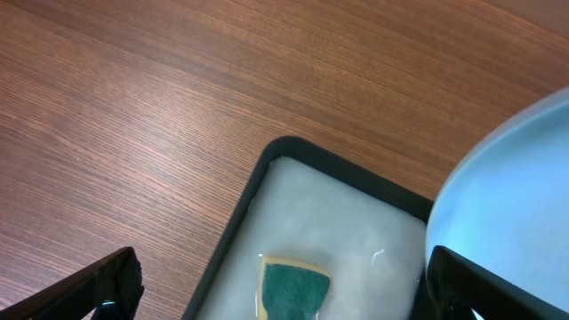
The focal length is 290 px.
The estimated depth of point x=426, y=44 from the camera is 33 cm.
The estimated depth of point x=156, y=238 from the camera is 25 cm.
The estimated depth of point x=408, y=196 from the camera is 25 cm.
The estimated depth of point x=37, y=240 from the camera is 24 cm.
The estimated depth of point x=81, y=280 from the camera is 7 cm.
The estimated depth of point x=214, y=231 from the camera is 26 cm.
